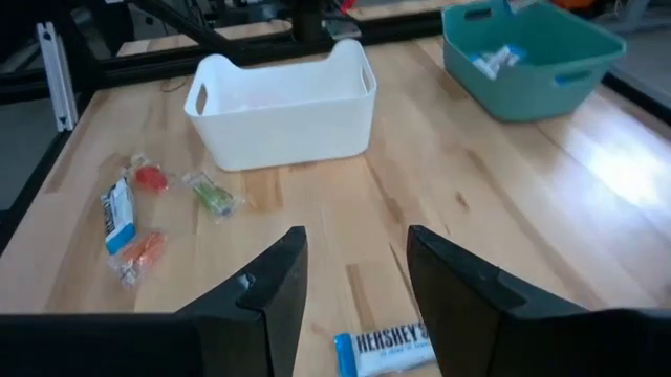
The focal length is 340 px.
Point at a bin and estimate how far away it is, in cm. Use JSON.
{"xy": [529, 58], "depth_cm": 49.5}
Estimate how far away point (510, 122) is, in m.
0.41
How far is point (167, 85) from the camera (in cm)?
54.2
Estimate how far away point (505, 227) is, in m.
0.31
